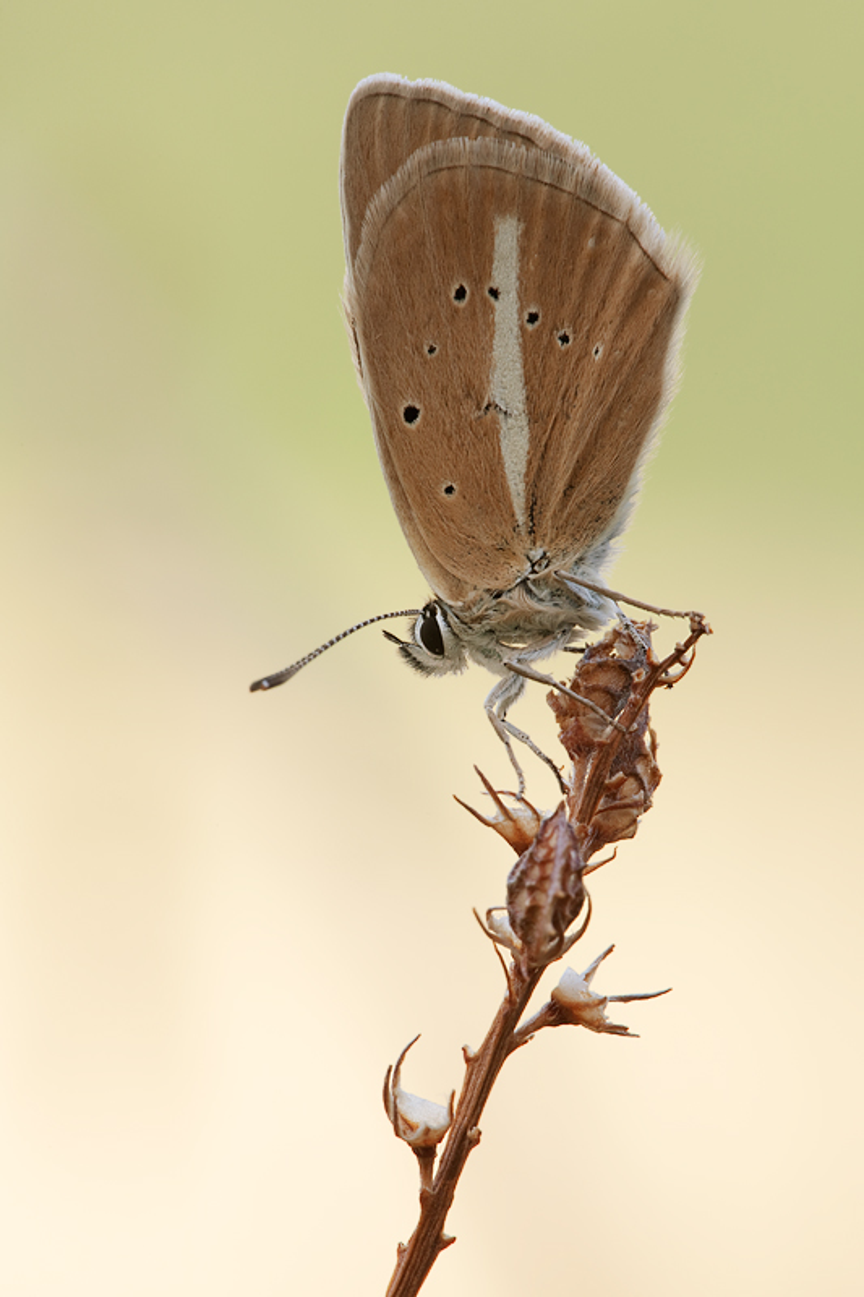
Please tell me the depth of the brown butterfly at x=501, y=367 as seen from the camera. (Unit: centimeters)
4
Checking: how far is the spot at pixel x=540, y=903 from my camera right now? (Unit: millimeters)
28
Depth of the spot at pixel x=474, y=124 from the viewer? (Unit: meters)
0.04
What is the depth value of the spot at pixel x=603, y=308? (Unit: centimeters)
4
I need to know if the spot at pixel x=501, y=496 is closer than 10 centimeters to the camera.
Yes.
